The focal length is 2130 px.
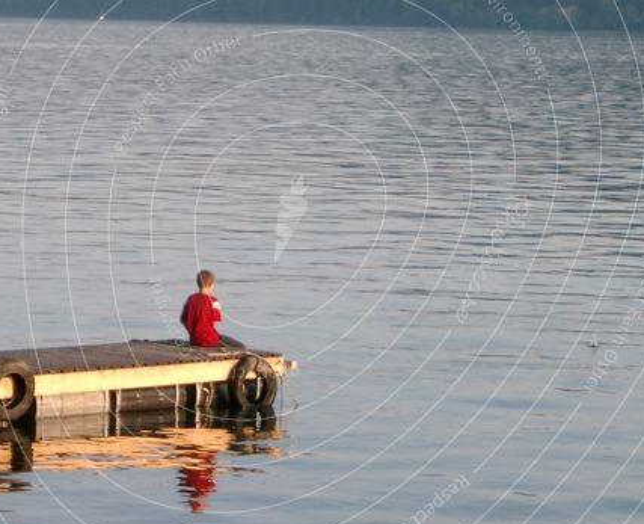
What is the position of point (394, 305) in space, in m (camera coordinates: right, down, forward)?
(1.60, 0.97, 47.19)

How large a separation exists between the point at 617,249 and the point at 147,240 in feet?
42.4

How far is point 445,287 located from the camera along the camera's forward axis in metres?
50.5

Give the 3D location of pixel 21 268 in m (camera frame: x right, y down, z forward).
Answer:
(-7.24, 0.15, 51.33)

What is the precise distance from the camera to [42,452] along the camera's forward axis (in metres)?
32.0

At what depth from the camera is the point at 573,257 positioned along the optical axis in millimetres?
57078

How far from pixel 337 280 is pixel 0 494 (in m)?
22.1

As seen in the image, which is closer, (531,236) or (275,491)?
(275,491)

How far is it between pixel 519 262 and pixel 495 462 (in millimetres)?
24797

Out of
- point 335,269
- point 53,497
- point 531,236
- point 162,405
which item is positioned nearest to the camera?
point 53,497

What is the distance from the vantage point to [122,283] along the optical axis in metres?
49.4

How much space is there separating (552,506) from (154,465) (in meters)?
6.04

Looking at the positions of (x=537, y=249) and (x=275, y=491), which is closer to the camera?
(x=275, y=491)

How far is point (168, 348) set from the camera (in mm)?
35685

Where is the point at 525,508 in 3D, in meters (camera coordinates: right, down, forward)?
(2.74, 3.31, 28.75)

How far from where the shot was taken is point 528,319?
45761 millimetres

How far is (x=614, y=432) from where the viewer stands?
34077 millimetres

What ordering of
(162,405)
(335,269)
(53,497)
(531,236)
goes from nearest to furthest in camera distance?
1. (53,497)
2. (162,405)
3. (335,269)
4. (531,236)

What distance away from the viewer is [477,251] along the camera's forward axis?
57.4 m

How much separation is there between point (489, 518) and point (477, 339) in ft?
49.7

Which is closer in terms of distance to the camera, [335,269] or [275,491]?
[275,491]

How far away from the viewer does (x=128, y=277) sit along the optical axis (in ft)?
166

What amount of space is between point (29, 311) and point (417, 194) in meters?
30.9
